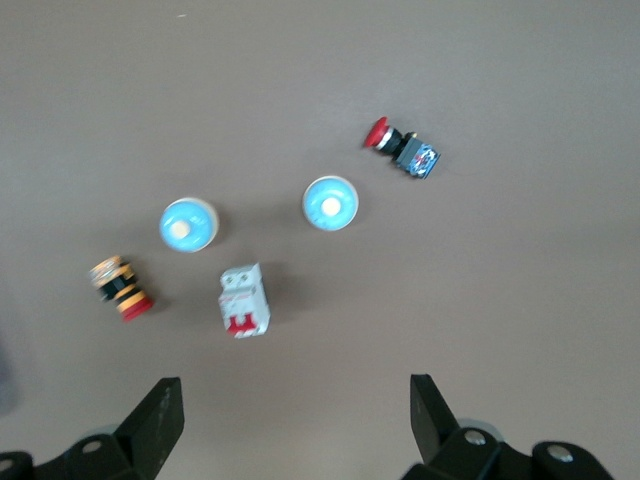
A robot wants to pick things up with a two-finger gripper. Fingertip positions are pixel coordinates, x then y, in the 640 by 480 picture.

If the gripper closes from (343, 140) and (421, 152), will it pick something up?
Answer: No

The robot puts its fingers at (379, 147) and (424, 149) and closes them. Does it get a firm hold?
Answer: No

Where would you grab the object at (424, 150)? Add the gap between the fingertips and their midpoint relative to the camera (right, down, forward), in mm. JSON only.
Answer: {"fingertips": [[386, 169], [415, 125]], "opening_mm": 58, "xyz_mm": [90, -107, 441]}

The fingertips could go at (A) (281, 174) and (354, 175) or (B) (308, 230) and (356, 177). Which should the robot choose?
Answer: B

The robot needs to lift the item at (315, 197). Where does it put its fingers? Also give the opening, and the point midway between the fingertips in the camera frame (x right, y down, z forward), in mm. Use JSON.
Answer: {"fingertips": [[296, 206], [365, 198]], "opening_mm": 81, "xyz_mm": [10, -45, 453]}

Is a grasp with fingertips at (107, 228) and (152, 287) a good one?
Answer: No

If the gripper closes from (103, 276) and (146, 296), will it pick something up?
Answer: No

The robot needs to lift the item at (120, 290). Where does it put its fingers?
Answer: [[99, 259], [149, 313]]

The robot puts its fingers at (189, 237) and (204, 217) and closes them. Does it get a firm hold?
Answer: No

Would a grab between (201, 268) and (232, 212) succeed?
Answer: No

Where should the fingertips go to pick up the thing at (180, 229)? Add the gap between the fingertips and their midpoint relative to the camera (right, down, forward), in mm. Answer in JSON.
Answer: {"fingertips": [[175, 193], [208, 254]], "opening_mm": 81, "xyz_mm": [-155, -21, 460]}

